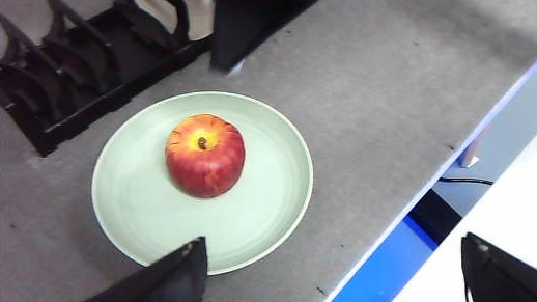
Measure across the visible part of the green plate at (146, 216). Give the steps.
Real size ≈ 20.0 cm
Edges: (95, 166), (309, 196)
Size in pixels = √((309 - 95)² + (196 - 166)²) = 216 px
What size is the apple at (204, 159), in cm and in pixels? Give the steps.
Real size ≈ 7.5 cm
Edges: (204, 114), (204, 197)
Size in pixels = 197 - 114 = 83 px
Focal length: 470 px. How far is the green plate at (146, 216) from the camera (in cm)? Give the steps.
Distance from the camera = focal length × real size / size in pixels = 470 × 20.0 / 216 = 43.5 cm
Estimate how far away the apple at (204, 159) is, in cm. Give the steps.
Distance from the camera = focal length × real size / size in pixels = 470 × 7.5 / 83 = 42.5 cm
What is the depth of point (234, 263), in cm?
41.5
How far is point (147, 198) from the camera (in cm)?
45.1
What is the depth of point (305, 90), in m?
0.55
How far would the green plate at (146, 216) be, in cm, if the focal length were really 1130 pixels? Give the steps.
Distance from the camera = focal length × real size / size in pixels = 1130 × 20.0 / 216 = 104.6 cm
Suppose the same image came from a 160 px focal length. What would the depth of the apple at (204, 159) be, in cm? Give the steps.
Distance from the camera = focal length × real size / size in pixels = 160 × 7.5 / 83 = 14.5 cm
